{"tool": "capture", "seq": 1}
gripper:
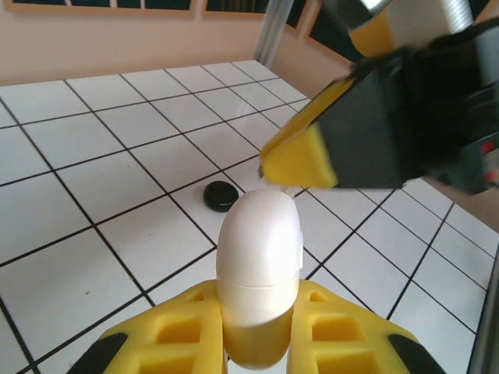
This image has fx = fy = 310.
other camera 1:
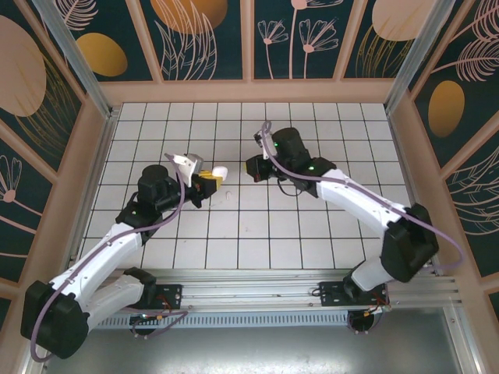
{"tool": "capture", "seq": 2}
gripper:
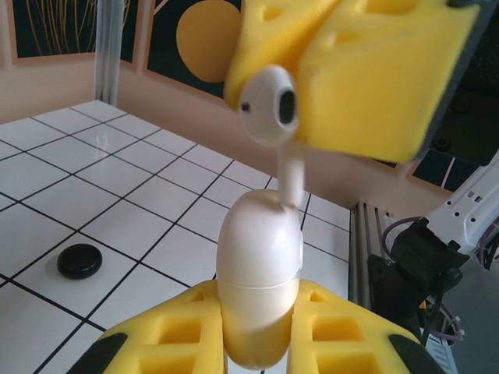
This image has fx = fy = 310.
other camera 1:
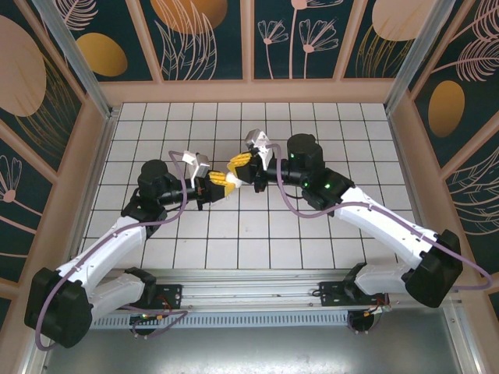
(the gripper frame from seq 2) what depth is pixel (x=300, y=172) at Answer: The camera is separated from pixel (x=300, y=172) by 6.8 centimeters.
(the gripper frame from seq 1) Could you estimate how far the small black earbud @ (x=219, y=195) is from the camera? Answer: The small black earbud @ (x=219, y=195) appears at a camera distance of 41.3 centimeters.
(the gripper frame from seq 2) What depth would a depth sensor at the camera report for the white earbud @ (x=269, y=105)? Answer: Along the camera's viewing axis, the white earbud @ (x=269, y=105) is 5.7 centimeters out.
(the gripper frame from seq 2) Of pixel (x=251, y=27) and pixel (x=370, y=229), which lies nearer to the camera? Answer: Between pixel (x=251, y=27) and pixel (x=370, y=229), the one more in the foreground is pixel (x=251, y=27).
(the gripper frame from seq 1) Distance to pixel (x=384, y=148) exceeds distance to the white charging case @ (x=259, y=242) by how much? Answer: The depth of pixel (x=384, y=148) exceeds that of the white charging case @ (x=259, y=242) by 7.8 centimeters.
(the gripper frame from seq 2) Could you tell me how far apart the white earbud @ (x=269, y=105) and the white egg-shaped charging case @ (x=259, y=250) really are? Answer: Straight-line distance, the white earbud @ (x=269, y=105) to the white egg-shaped charging case @ (x=259, y=250): 3.3 centimeters.
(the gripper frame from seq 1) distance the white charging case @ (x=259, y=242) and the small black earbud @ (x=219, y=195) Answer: Measured point to point, the white charging case @ (x=259, y=242) and the small black earbud @ (x=219, y=195) are 34.5 centimeters apart.
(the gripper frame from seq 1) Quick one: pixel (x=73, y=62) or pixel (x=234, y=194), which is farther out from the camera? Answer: Of pixel (x=234, y=194) and pixel (x=73, y=62), the more remote from the camera is pixel (x=73, y=62).
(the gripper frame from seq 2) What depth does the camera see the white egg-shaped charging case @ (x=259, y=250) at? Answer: The photo places the white egg-shaped charging case @ (x=259, y=250) at a depth of 7.1 centimeters.
